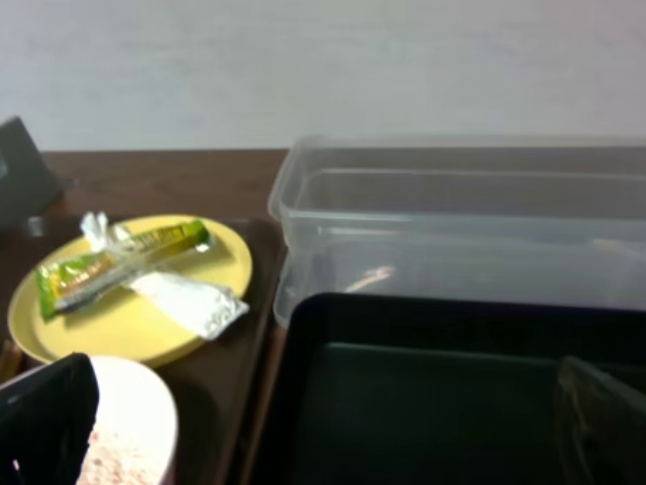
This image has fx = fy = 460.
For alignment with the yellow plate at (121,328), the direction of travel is left.
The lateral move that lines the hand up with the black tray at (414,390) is 2.4 inches right.
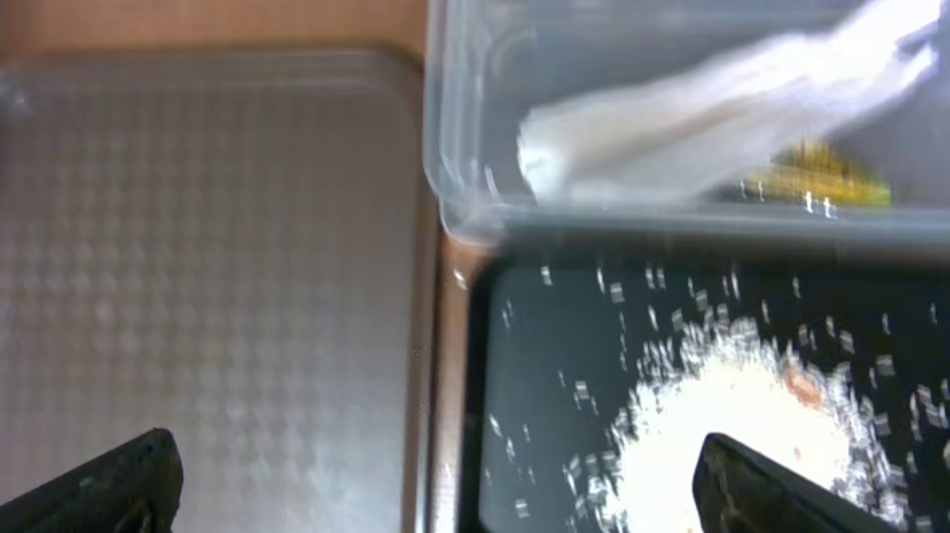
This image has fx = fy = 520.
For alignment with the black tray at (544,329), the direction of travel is right.
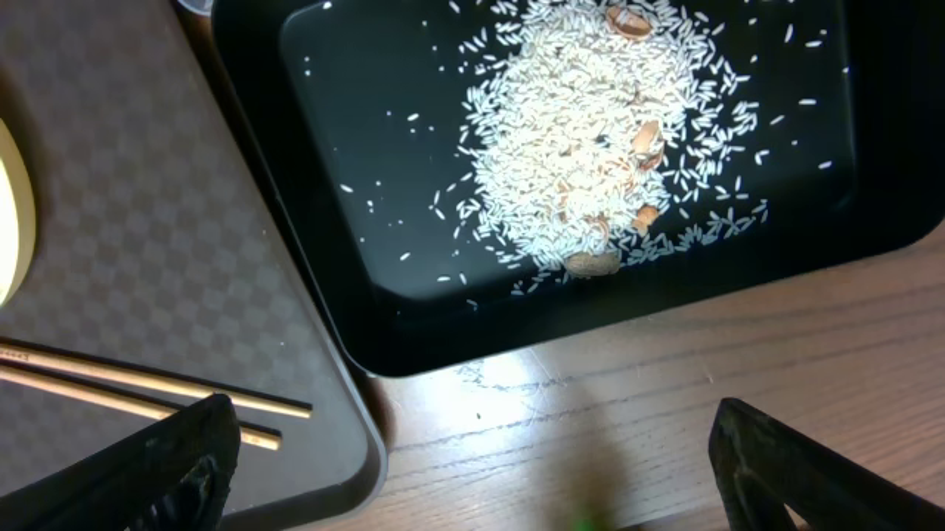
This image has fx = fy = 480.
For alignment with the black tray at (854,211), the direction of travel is right.
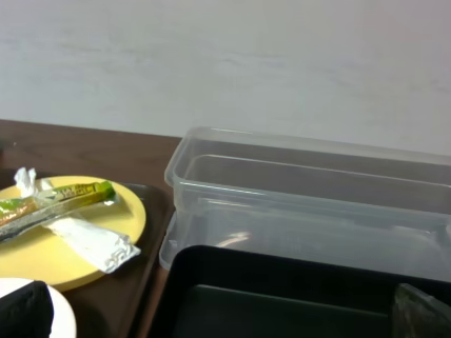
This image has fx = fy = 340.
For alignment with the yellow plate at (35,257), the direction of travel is left.
